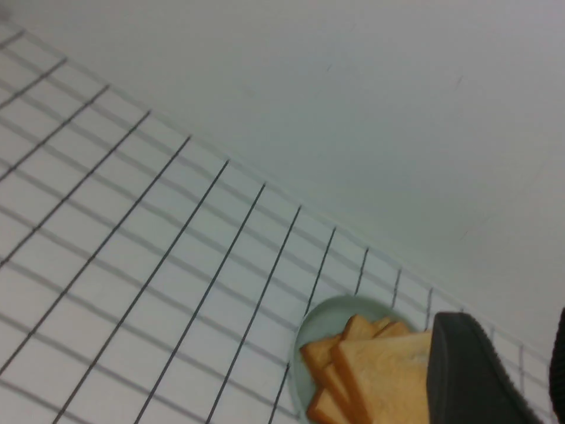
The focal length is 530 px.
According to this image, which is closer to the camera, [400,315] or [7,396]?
[7,396]

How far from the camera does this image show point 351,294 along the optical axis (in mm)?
556

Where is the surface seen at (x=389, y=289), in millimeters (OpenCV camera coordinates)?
(120, 87, 590)

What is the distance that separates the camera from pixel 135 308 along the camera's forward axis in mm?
430

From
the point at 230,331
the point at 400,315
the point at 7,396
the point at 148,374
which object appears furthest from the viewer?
the point at 400,315

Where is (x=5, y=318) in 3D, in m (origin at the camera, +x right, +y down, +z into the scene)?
(-0.192, 0.074, 0.380)

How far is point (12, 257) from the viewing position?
1.338 ft

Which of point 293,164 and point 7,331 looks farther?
point 293,164

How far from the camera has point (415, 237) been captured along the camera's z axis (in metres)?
0.605

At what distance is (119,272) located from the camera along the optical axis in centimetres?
44.2

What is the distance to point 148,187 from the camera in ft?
1.666

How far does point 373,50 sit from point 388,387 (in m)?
0.290

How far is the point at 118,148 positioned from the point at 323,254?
0.233m

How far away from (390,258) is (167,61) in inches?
12.92

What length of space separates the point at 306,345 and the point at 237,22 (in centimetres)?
30.0

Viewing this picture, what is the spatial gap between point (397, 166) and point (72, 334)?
340 millimetres

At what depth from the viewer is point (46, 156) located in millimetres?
474

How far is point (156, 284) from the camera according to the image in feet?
1.483

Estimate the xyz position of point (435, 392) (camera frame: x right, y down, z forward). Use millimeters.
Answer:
(30, 36, 104)

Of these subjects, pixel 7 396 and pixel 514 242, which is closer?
pixel 7 396

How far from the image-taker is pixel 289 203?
23.27 inches

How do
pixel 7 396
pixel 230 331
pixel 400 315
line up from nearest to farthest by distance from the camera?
pixel 7 396 → pixel 230 331 → pixel 400 315

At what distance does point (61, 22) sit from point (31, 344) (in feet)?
1.100
